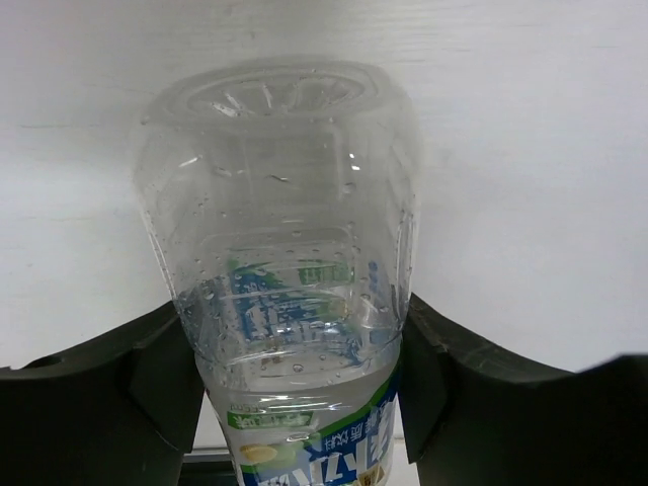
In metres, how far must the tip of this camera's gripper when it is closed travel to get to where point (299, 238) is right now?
0.042

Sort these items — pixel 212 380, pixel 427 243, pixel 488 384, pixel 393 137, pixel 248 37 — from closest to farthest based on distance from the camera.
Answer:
pixel 488 384
pixel 212 380
pixel 248 37
pixel 393 137
pixel 427 243

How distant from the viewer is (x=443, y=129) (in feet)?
0.584

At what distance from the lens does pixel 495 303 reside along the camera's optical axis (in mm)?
228

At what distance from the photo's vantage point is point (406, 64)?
16.4 cm

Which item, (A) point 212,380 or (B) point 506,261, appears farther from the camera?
(B) point 506,261

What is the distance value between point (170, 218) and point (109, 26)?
8.2 centimetres

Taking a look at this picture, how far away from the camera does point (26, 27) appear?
0.152 meters

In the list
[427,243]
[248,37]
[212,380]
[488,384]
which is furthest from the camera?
[427,243]

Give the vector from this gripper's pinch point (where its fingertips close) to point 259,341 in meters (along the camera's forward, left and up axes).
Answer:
(-0.035, 0.011, -0.010)

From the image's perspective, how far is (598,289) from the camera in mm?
226

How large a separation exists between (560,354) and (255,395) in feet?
0.746

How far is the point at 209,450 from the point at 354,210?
0.686 ft

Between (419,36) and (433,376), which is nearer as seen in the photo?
(433,376)

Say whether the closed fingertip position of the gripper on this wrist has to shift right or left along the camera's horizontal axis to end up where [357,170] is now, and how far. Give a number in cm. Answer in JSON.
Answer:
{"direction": "right", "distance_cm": 2.5}

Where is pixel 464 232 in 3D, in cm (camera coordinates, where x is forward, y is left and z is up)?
(20.4, -7.6, 0.7)

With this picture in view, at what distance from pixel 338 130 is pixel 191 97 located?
2.51 inches

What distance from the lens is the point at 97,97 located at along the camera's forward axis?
165 mm

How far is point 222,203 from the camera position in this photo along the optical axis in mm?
183

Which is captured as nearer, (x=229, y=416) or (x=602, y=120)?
(x=229, y=416)

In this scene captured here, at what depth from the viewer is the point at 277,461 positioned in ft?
0.360

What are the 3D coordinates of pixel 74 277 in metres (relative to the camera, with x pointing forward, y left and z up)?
(0.208, 0.127, -0.016)

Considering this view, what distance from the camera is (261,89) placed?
16.6cm

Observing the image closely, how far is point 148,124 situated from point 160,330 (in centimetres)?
11.2

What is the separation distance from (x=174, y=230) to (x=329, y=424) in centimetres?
12.6

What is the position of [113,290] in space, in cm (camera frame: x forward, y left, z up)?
(21.2, 10.9, -2.3)

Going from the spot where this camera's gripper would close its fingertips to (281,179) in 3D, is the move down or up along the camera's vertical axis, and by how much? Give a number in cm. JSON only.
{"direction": "up", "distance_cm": 4.7}
